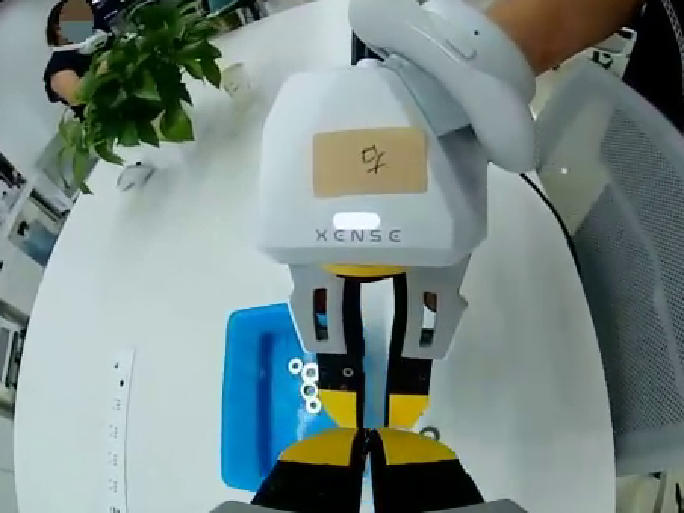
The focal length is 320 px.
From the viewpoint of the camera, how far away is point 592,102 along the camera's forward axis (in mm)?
260

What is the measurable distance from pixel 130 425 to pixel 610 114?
0.71m

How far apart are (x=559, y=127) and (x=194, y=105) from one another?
87.0 cm

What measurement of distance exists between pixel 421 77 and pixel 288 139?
3.6 centimetres

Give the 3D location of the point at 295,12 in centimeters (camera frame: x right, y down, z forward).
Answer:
(-23.1, -110.9, 113.2)

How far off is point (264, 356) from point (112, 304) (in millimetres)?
342

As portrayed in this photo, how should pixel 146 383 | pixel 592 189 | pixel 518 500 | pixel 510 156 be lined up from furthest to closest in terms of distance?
pixel 146 383, pixel 592 189, pixel 518 500, pixel 510 156

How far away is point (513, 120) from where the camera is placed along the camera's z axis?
0.198ft

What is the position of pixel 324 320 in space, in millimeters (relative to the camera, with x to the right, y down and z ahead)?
(-9, 32, 159)

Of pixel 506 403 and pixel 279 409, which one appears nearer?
pixel 506 403

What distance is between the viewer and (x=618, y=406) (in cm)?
20.6

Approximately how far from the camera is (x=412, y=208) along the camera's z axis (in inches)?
2.68

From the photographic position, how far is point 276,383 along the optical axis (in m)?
0.30

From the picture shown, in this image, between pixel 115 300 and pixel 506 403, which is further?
pixel 115 300

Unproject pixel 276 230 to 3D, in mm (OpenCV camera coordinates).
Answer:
(-16, -6, 75)

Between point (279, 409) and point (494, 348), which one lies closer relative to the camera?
point (494, 348)

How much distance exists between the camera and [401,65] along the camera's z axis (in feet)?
0.23

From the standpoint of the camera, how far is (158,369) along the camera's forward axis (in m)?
0.35

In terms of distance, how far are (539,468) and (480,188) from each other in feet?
0.86

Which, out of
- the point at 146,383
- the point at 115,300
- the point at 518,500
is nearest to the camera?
the point at 518,500

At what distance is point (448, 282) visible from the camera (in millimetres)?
138

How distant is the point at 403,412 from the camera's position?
0.508 ft

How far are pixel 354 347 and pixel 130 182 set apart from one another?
2.388ft
